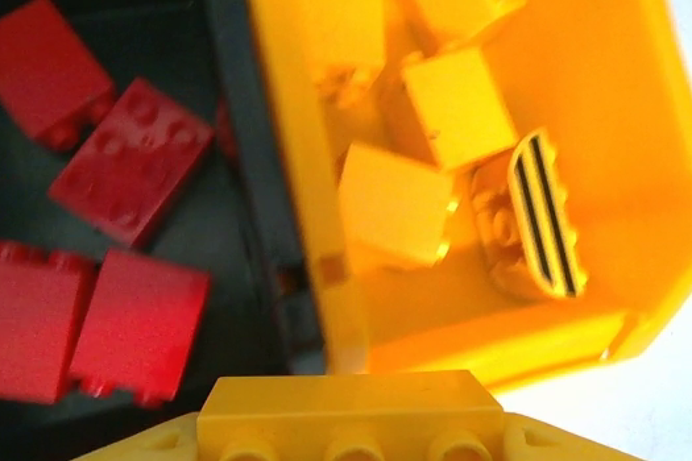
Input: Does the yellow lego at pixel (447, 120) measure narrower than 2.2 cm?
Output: no
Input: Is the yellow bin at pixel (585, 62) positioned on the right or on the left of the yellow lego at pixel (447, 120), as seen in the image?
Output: right
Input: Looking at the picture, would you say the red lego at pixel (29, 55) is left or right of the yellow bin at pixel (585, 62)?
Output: left
